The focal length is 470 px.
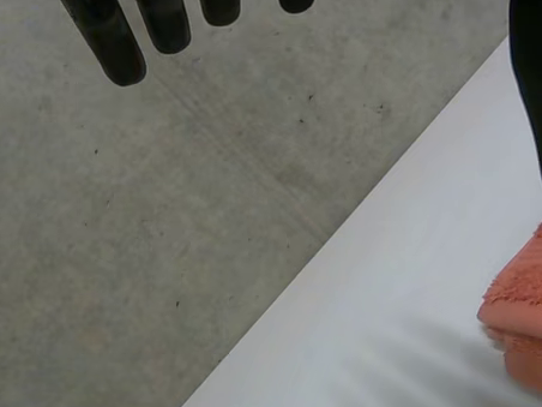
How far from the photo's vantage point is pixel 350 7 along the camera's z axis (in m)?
0.716

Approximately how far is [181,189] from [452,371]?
45.2 cm

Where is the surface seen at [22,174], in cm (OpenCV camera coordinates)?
(-31.3, -3.7, 61.7)

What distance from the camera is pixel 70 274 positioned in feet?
2.065

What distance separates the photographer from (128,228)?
0.645 m

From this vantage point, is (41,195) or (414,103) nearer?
(41,195)

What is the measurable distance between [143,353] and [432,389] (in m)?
0.450

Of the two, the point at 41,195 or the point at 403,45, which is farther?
the point at 403,45

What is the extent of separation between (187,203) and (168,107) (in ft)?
0.443

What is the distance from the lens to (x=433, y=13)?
0.749 metres

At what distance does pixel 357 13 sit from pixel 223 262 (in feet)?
1.421

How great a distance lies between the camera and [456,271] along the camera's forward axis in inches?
14.64

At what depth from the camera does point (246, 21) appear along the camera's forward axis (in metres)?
0.680

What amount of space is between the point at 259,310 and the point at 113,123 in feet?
1.072

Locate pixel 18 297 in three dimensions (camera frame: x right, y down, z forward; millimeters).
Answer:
(-314, 116, 616)

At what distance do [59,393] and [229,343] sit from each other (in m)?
0.220

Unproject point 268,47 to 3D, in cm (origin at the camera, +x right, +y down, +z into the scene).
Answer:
(-0.4, -23.0, 68.8)

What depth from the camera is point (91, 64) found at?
0.634 meters

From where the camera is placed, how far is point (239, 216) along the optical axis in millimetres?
678

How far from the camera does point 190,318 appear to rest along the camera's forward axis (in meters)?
0.662
